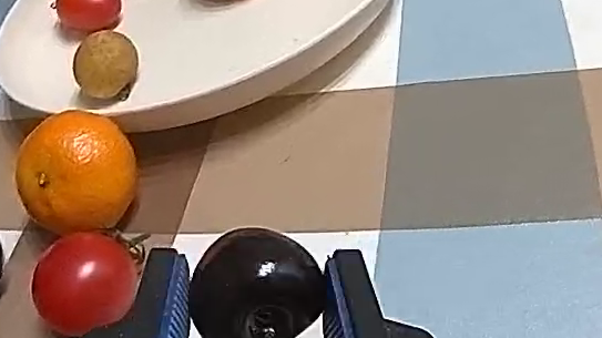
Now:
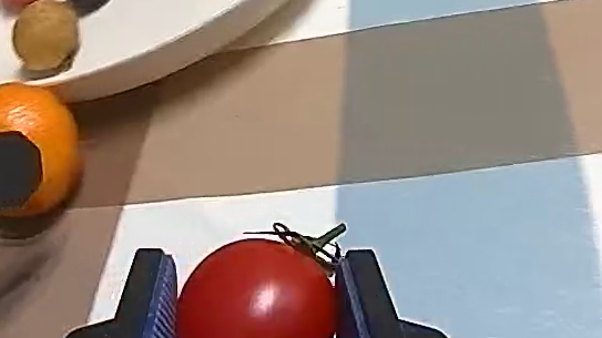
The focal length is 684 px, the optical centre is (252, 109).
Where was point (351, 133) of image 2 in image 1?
[395, 182]
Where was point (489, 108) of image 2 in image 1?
[524, 167]
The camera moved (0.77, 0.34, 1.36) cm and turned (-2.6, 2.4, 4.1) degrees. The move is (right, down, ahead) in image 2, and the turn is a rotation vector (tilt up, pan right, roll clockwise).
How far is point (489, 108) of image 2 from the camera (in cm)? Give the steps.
Same point in image 1: (524, 167)
Lens distortion: too large to triangulate
Depth ≈ 18.2 cm
